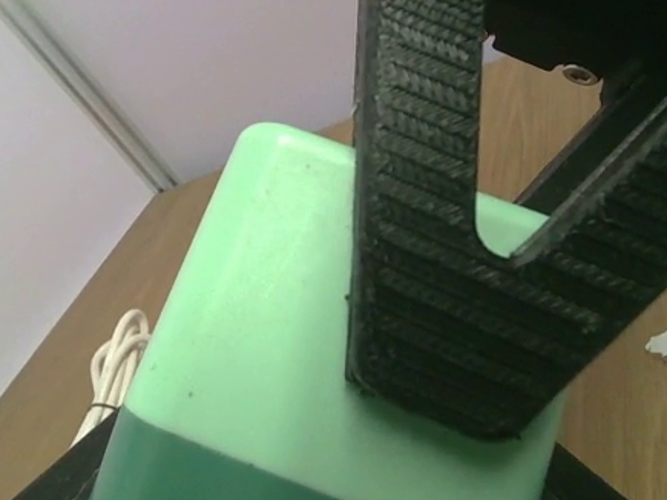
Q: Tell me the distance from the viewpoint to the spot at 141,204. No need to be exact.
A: approximately 32 inches
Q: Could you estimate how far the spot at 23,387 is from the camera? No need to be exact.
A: approximately 23 inches
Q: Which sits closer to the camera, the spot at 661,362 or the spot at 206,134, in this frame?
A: the spot at 661,362
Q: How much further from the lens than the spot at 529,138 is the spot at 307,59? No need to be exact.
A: approximately 9 inches
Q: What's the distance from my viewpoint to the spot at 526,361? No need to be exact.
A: approximately 2 inches
